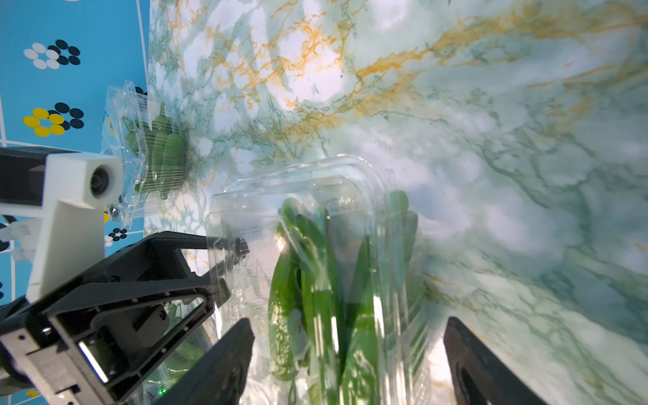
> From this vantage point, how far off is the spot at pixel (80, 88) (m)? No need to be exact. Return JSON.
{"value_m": 0.48}
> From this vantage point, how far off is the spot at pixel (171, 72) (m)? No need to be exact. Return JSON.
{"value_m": 0.35}
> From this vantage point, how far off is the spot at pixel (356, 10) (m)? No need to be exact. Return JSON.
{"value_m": 0.15}
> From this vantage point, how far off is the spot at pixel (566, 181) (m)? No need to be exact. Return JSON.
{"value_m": 0.09}
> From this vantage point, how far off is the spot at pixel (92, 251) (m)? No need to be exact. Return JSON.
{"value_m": 0.18}
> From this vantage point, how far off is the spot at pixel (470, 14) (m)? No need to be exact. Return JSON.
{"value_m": 0.11}
